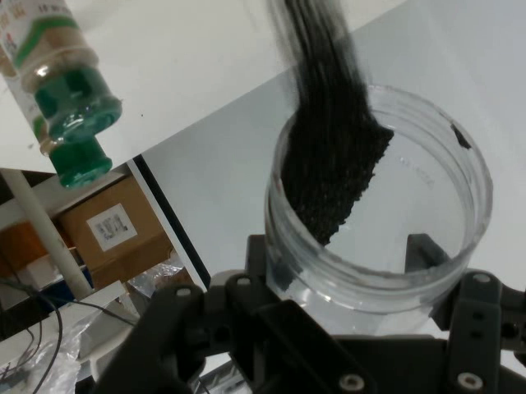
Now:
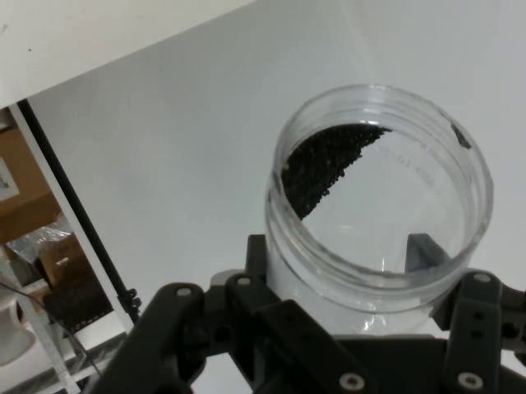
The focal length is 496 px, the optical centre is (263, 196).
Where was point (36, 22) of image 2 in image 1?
[147, 92]
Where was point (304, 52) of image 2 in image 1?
[392, 78]
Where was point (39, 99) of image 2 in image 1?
[150, 149]
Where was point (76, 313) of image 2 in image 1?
hidden
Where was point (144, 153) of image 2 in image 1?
[243, 190]
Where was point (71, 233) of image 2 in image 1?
[183, 267]
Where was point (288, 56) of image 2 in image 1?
[376, 83]
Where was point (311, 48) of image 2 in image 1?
[399, 73]
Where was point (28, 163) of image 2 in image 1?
[143, 207]
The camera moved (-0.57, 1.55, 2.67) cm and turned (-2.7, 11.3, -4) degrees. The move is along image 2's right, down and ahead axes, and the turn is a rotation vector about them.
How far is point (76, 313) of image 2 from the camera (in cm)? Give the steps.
Same point in image 1: hidden, so can't triangulate
Depth by eye ~ 169.6 cm
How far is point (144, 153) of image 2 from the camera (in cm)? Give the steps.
Same point in image 1: (243, 190)
Lens distortion: small
Corrected for the turn = (243, 190) rotated by (2.7, -11.3, 4) degrees = (144, 161)
Shift in y = 161 - 153 = 8 px, too small to triangulate
Depth by eye ~ 106.4 cm
